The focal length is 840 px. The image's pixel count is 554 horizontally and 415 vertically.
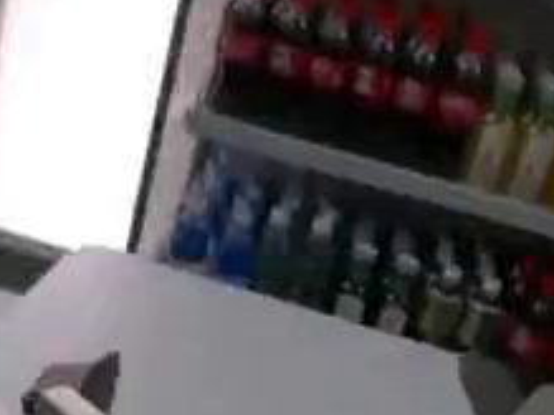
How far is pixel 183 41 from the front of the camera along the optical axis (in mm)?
1226

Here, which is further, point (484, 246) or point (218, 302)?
point (484, 246)

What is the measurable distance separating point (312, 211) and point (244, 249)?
0.487 feet

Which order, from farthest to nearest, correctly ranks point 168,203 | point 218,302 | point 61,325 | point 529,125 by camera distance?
point 168,203 → point 529,125 → point 218,302 → point 61,325

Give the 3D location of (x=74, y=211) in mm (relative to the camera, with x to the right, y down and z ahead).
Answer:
(-517, 8, 2116)

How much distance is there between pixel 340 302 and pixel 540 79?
1.575 ft

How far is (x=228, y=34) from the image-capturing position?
4.357 feet

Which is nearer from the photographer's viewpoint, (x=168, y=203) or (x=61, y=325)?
(x=61, y=325)

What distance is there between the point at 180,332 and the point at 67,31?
1.598 metres

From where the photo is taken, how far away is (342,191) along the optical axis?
5.132 ft

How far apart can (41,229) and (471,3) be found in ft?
3.979

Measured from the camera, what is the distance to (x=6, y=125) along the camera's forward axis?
2075 millimetres

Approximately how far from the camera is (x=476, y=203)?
131.6 cm

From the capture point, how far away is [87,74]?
2010 mm

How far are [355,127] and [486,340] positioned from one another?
0.406m

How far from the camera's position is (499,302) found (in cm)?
138.6

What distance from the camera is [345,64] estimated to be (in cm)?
131.4

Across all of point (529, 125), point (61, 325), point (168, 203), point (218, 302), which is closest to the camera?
point (61, 325)

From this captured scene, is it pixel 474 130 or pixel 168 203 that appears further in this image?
pixel 168 203

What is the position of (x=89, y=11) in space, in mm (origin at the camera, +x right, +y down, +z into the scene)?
(-450, -471, 1968)

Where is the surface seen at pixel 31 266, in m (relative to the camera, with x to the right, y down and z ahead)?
(-0.636, 0.152, 2.147)

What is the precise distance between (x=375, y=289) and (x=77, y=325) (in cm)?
94.3

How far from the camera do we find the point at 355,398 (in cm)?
52.2
